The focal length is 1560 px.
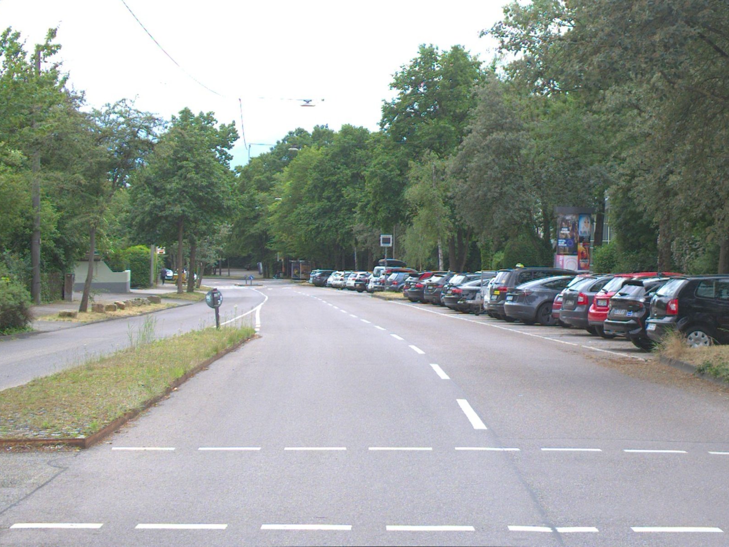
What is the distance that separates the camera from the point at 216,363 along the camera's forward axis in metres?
22.4

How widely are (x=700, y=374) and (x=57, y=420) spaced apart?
11.2m

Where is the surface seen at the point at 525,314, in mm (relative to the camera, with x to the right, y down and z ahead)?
(4545, 1154, 44186)

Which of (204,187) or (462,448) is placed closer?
(462,448)

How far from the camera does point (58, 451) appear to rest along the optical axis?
41.3 ft

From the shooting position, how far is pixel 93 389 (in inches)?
674

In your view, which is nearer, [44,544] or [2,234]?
[44,544]

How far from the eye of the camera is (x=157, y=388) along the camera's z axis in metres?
17.0

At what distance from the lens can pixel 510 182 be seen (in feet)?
216

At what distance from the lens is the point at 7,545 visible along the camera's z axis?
8.32 meters

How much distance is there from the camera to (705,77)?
22986 mm

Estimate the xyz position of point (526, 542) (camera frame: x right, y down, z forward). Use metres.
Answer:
(0.89, 1.47, 8.58)

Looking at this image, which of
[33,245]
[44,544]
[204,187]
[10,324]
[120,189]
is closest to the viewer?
[44,544]

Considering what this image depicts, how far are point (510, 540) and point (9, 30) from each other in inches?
978

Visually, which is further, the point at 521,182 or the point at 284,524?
the point at 521,182

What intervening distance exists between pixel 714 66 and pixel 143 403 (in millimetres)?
11373

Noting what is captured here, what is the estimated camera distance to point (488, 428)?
47.6 ft

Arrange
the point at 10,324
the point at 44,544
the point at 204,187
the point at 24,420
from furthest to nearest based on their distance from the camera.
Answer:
the point at 204,187 > the point at 10,324 > the point at 24,420 > the point at 44,544

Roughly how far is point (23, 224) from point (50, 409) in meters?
42.0

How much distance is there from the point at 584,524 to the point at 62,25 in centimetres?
2287

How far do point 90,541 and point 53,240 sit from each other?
159ft

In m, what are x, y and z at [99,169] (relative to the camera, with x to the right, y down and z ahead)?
(-8.04, -3.13, 47.53)

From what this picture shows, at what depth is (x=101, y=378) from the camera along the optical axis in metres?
18.8
